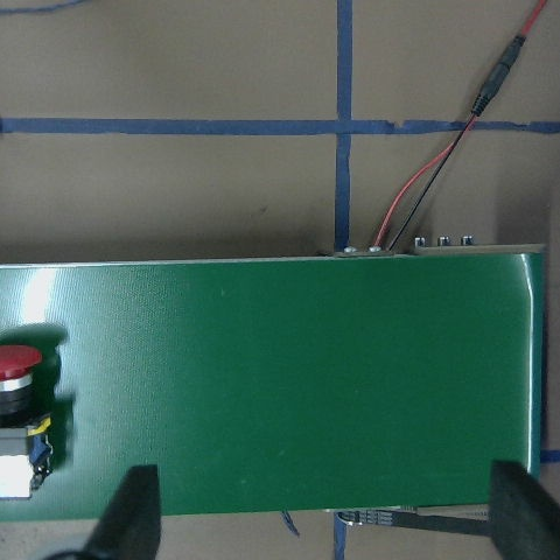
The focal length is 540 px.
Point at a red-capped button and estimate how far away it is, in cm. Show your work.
Pixel: (0, 362)
Edge pixels: (1, 345), (1, 379)
Size in the image = 379 - 345 = 34 px
Physical size ≈ 1.9 cm
Depth = focal length × physical size / size in the image = 540 × 1.9 / 34 = 30.2 cm
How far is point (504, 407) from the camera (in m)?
0.321
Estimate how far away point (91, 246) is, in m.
0.371
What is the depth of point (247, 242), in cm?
37.5
